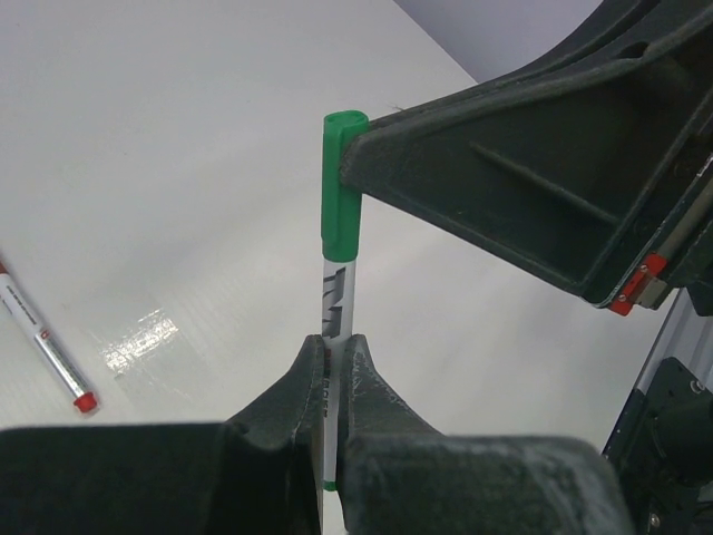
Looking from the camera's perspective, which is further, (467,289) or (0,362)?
(467,289)

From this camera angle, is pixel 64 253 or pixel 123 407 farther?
pixel 64 253

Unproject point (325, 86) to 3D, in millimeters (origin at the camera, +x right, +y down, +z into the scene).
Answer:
(-40, -204, 476)

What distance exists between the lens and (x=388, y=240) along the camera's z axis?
39.8 cm

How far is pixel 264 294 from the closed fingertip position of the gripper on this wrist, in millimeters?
189

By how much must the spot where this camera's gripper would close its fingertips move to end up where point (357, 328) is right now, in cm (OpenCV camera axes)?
(0.4, 2.0, 19.3)

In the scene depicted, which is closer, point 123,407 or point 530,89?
point 530,89

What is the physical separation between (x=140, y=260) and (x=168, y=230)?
0.105 feet

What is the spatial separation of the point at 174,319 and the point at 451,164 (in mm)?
239

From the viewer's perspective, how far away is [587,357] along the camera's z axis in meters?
0.421

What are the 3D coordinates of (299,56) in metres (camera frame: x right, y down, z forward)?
(-0.071, -0.242, 0.486)

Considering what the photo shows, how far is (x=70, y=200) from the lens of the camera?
12.02 inches

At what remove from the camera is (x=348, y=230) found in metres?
0.122

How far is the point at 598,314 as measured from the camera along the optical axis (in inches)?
18.07

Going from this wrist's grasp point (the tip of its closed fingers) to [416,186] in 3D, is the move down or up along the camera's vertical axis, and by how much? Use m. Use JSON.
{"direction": "up", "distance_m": 0.048}

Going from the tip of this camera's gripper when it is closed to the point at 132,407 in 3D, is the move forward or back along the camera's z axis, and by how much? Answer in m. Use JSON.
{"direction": "forward", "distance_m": 0.108}

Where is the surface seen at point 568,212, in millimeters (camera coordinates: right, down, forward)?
(61, -18, 128)

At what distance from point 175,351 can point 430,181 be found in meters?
0.229

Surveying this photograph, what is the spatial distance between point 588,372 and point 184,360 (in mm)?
359

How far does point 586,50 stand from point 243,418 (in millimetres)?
136

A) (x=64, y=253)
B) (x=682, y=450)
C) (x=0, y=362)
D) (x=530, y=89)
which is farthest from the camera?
(x=682, y=450)

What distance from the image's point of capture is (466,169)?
0.386ft

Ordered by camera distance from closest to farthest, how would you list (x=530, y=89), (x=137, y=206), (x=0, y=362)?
(x=530, y=89) < (x=0, y=362) < (x=137, y=206)

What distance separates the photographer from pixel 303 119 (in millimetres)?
437

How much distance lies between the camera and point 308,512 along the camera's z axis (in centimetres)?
6.9

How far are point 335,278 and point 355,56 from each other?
18.86 inches

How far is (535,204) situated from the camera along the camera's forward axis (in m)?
0.125
